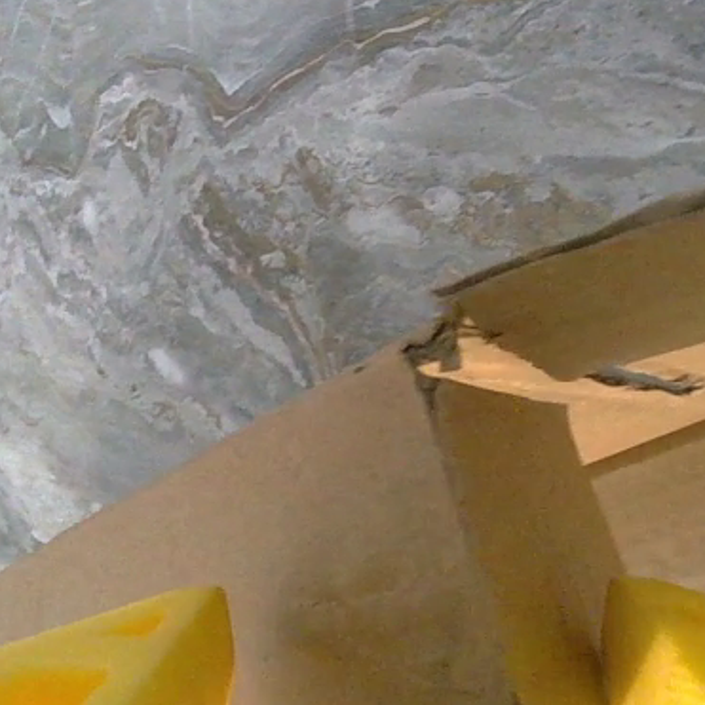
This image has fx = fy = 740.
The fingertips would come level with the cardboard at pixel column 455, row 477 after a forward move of 0.008 meters.
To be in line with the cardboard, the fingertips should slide 0.005 meters to the right.
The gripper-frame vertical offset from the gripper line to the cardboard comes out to 0.016 meters up.
